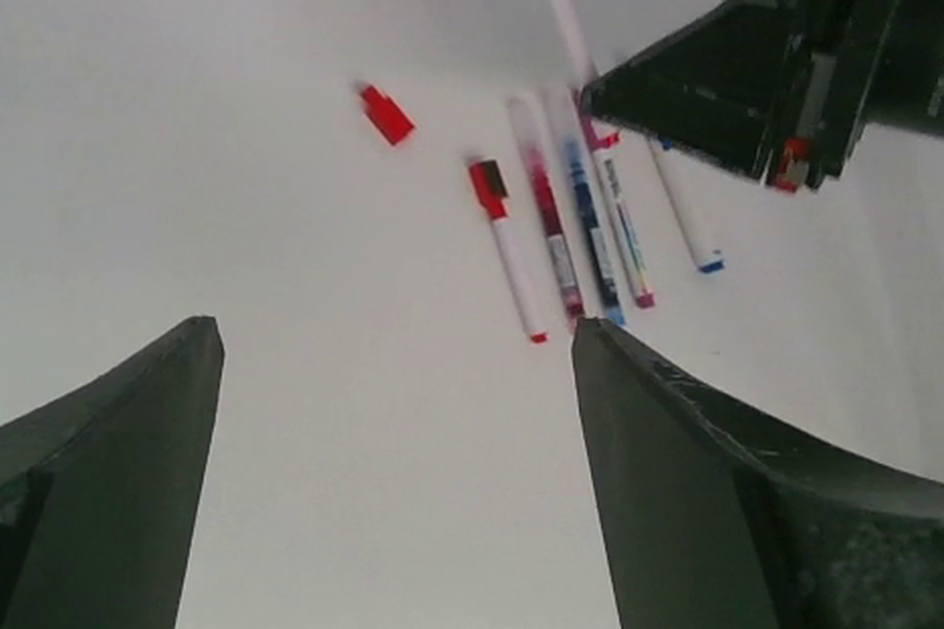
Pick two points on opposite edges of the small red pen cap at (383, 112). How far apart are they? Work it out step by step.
Actual size ≈ 3.6 cm
Opposite edges: (361, 86), (404, 136)
Apparent size = √((404 - 361)² + (136 - 86)²) = 66 px
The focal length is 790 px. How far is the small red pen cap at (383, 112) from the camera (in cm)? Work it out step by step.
Depth = focal length · actual size / apparent size = 790 · 3.6 / 66 = 43.1 cm
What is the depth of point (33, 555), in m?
0.076
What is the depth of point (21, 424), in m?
0.095
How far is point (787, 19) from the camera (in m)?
0.253
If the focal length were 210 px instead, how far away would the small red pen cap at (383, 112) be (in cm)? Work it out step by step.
Depth = focal length · actual size / apparent size = 210 · 3.6 / 66 = 11.5 cm
